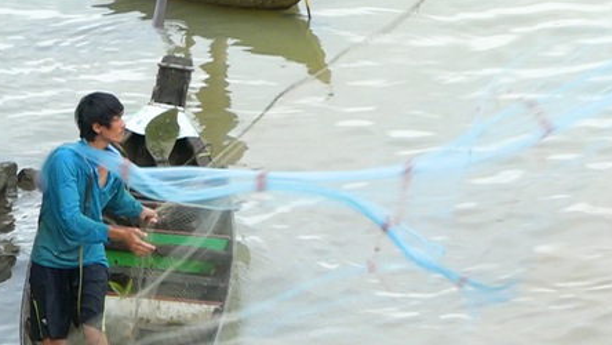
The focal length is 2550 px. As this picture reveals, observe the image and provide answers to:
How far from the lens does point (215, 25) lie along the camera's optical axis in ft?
76.4

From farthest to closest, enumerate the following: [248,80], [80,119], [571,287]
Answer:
[248,80] > [571,287] > [80,119]

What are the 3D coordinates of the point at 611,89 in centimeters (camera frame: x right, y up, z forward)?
(212, 58, 1769)

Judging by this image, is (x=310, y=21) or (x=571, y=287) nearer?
(x=571, y=287)

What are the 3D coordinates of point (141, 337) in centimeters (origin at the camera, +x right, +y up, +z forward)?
(-87, -87, 1347)

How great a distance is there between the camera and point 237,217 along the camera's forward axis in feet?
54.9

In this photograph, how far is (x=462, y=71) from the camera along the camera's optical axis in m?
20.3

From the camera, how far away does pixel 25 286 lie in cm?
1385

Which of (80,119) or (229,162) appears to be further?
(229,162)

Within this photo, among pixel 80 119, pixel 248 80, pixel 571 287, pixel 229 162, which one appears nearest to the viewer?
pixel 80 119

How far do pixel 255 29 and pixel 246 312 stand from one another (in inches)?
338

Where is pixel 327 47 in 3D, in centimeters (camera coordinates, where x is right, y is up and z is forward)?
(19, 109, 2223)

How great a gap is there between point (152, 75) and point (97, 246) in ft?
30.9

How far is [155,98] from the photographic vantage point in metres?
17.3

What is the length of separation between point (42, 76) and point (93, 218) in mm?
9533

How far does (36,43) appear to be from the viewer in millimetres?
22291

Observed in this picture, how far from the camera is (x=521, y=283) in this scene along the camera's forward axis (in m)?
15.0

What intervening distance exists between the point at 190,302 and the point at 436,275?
2.12m

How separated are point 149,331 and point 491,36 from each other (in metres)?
8.51

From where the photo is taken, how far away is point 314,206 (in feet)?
55.5

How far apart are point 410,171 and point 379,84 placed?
4.79 m

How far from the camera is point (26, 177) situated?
1777cm

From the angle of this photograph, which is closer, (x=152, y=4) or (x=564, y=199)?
(x=564, y=199)
